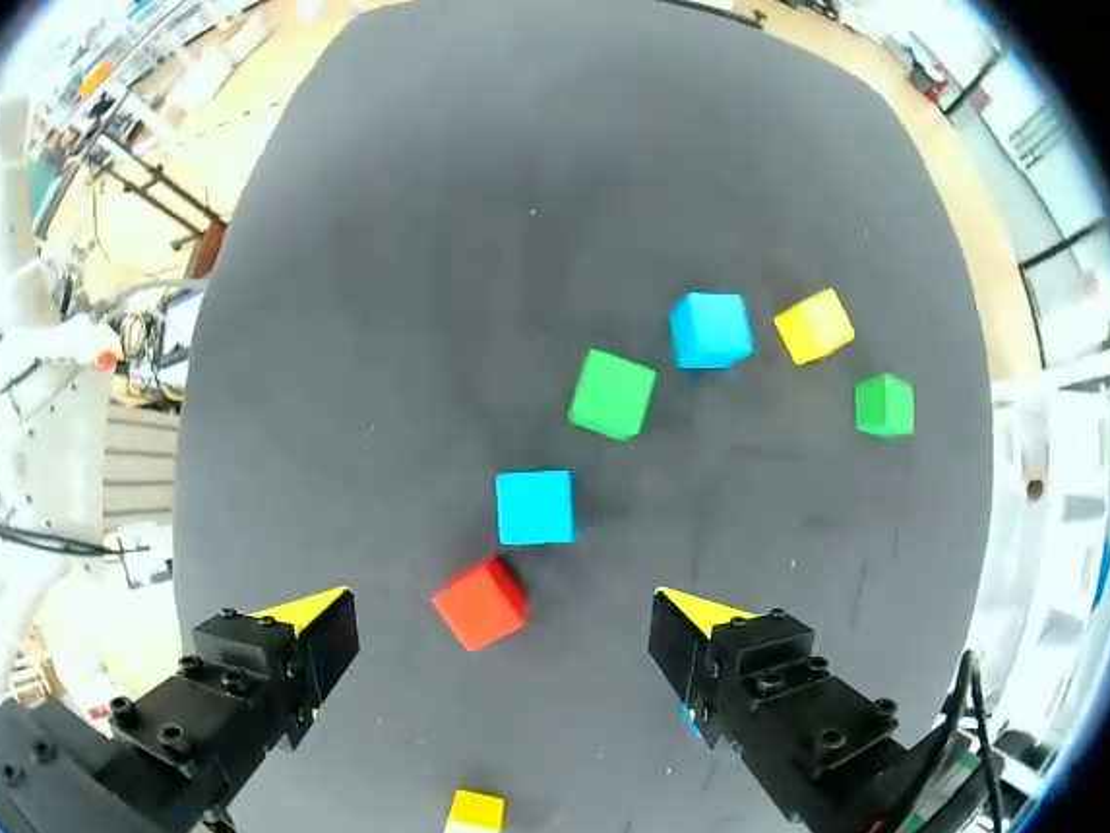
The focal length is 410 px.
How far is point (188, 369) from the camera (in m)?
0.214
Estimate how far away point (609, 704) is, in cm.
18.7
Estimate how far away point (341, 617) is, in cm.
9.5
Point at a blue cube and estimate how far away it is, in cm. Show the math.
Location: (537, 506)
Edges: (497, 509), (574, 506)
Apparent size = sqrt((574 - 497)^2 + (509 - 506)^2) = 77 px
Physical size ≈ 3.1 cm
Depth = focal length * physical size / apparent size = 410 * 3.1 / 77 = 16.5 cm
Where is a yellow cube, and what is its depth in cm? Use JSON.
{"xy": [814, 326], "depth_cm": 16.3}
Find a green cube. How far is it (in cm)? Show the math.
Location: (611, 394)
Edges: (575, 384), (647, 408)
Apparent size = sqrt((647 - 575)^2 + (408 - 384)^2) = 76 px
Physical size ≈ 3.2 cm
Depth = focal length * physical size / apparent size = 410 * 3.2 / 76 = 17.3 cm
